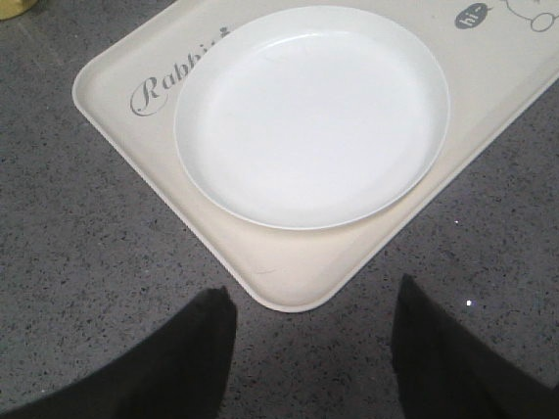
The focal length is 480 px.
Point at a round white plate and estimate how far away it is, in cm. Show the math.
Pixel: (311, 117)
Edges: (175, 117), (447, 117)
Apparent size = 447 - 175 = 272 px
Real size ~ 18.4 cm
Distance = focal length * real size / apparent size = 480 * 18.4 / 272 = 32.5 cm
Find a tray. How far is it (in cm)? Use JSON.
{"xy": [501, 51], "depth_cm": 35.1}
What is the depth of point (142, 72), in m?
0.381
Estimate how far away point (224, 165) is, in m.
0.328
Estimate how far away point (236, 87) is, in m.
0.358
